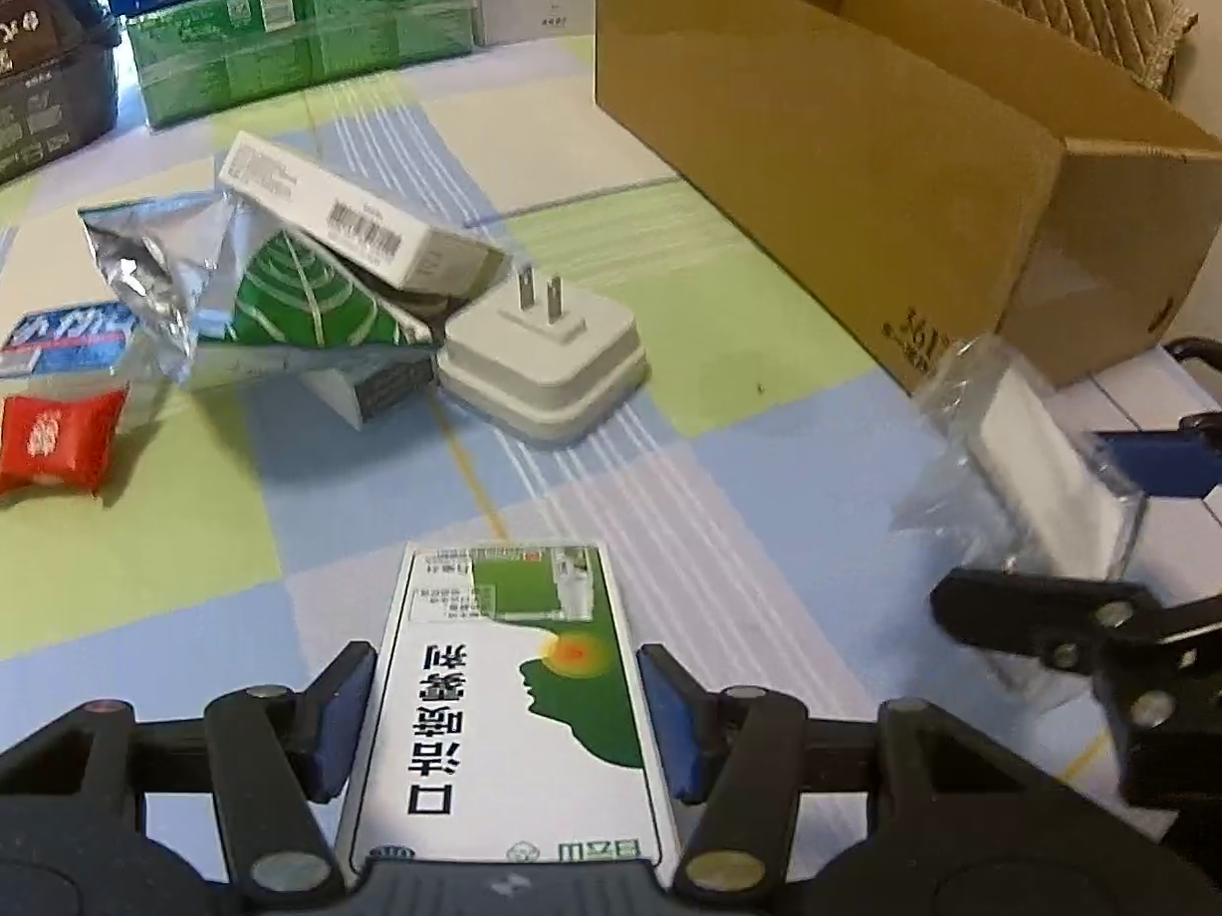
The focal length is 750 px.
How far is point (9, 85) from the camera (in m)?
0.39
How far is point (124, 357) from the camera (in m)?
0.27
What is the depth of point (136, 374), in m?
0.28
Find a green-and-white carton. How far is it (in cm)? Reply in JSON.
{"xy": [513, 640], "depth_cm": 13.9}
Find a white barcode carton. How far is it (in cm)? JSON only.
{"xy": [354, 222], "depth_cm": 26.8}
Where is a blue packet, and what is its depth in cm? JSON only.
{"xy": [60, 336], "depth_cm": 27.7}
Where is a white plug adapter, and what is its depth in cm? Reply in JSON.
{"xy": [545, 362], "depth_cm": 25.2}
